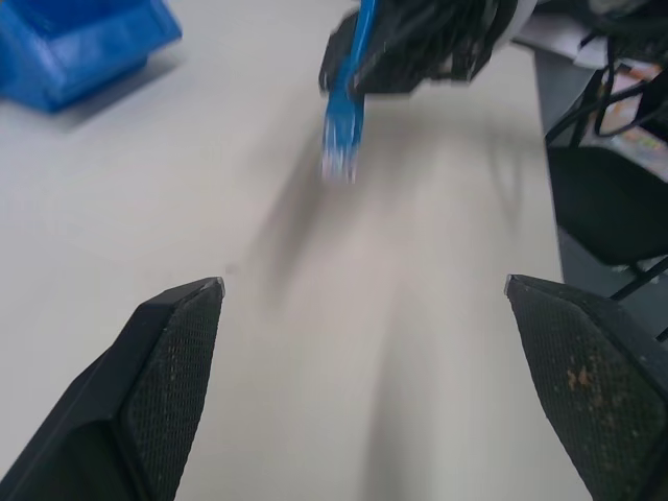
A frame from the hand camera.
Q1. Straight-line distance, the spot at pixel <401, 171> to the spot at pixel <621, 352> in cm? Tell me briefly.
A1. ~22.1 cm

Q2. In this picture, how far from the camera is the spot at pixel <621, 352> in cm? Tell me briefly.
A2. Maybe 6.4 cm.

Q3. please estimate depth for the spot at pixel <227, 249>
Use cm. Tell me briefly.
A3. 19.9 cm or so.

Q4. how far apart the spot at pixel <368, 349> and the spot at pixel <227, 249>
Use cm. Tell me briefly.
A4. 8.2 cm

Q5. please estimate depth for the spot at pixel <262, 288>
Use cm. Answer in a sentence.
A5. I'd say 18.7 cm.

Q6. Give an estimate of the distance between the spot at pixel <555, 315> and the spot at pixel <153, 95>. Use cm. Tell me briefly.
A6. roughly 28.5 cm

Q7. Please tell me the depth of the spot at pixel <401, 171> as seen from the camera. Use cm. Tell me briefly.
A7. About 27.4 cm from the camera.

Q8. what depth is the spot at pixel <153, 95> at
Use cm. Tell me briefly.
A8. 27.9 cm or so.

